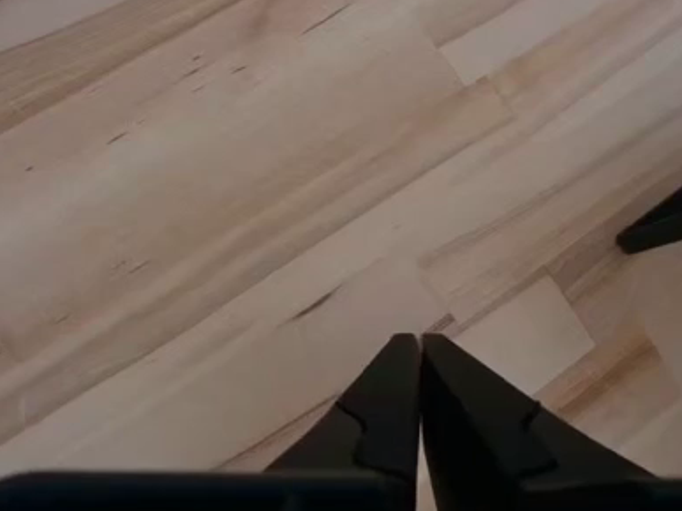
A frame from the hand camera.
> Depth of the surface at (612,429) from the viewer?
259 millimetres
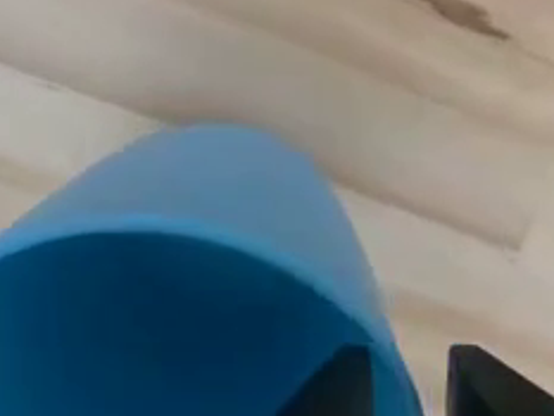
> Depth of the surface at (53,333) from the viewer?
157 millimetres
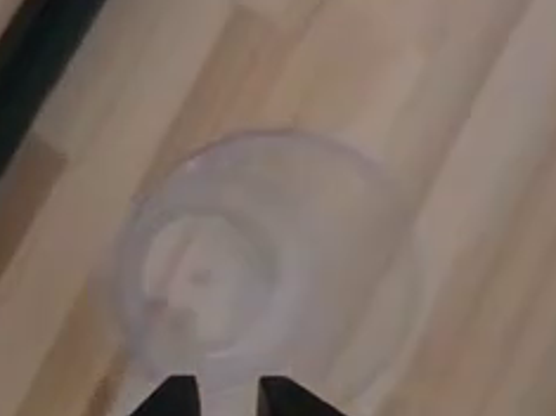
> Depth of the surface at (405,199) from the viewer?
278 millimetres
